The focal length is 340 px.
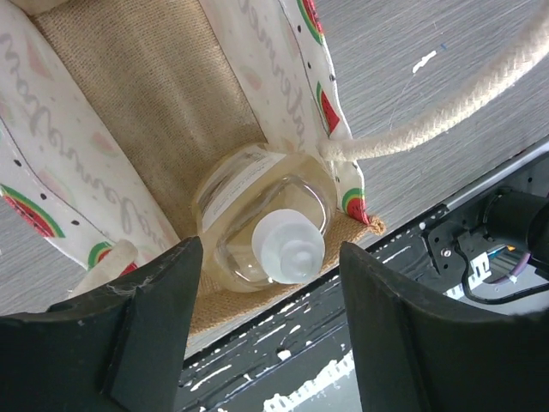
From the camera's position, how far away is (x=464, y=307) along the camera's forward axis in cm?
7.7

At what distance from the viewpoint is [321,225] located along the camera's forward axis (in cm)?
17.1

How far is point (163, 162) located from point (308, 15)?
18.5 centimetres

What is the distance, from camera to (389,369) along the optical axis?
3.38 inches

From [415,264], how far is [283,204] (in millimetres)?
288

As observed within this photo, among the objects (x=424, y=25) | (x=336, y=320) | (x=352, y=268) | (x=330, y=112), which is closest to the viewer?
(x=352, y=268)

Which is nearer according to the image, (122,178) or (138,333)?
(138,333)

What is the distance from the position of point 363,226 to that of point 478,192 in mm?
285

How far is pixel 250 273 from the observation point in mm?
172

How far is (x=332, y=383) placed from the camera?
0.40 m

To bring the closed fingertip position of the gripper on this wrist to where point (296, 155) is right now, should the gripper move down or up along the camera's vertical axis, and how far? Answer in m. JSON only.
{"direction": "up", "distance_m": 0.046}

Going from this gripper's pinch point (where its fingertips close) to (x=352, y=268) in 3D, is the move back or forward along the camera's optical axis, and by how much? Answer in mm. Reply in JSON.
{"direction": "back", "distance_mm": 27}

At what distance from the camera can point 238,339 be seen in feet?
1.17

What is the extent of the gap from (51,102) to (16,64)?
28mm

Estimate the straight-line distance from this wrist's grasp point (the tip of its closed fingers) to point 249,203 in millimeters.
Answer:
32

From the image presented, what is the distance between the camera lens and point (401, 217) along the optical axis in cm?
37.3

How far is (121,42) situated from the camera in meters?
0.26

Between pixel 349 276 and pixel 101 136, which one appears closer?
pixel 349 276

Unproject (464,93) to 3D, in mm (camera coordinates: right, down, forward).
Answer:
(65, -39, 114)

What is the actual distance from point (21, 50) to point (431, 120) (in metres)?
0.23

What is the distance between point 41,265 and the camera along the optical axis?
0.942 feet

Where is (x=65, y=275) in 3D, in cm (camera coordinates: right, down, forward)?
(-18.5, 6.0, 29.4)

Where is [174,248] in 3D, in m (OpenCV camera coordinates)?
(-0.038, 0.015, 0.126)

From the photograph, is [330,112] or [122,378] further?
[330,112]

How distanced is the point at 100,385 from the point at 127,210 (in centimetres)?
16.9

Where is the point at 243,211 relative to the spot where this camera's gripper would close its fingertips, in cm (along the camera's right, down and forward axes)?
(-1.4, -1.5, 2.3)

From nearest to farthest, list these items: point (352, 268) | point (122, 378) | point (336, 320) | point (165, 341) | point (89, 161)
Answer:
point (122, 378) → point (165, 341) → point (352, 268) → point (89, 161) → point (336, 320)
